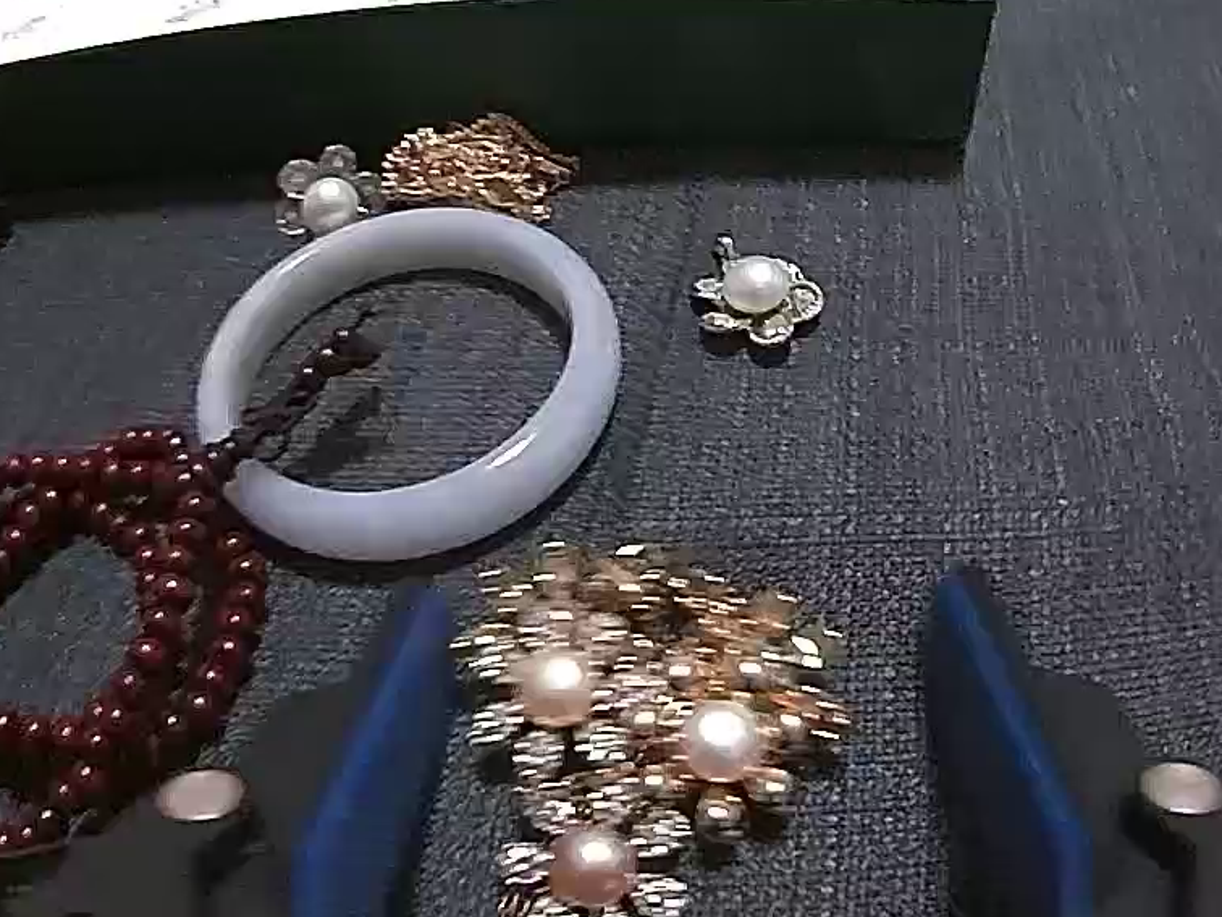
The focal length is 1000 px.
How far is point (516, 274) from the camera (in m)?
0.167
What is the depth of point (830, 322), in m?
0.162
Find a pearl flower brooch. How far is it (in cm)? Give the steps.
Location: (763, 298)
Edge pixels: (702, 279), (809, 322)
Size in the image = sqrt((809 - 702)^2 + (322 - 279)^2) = 115 px
Actual size ≈ 1.9 cm
Distance = focal length * actual size / size in the image = 1000 * 1.9 / 115 = 16.5 cm
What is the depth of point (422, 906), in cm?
9.9
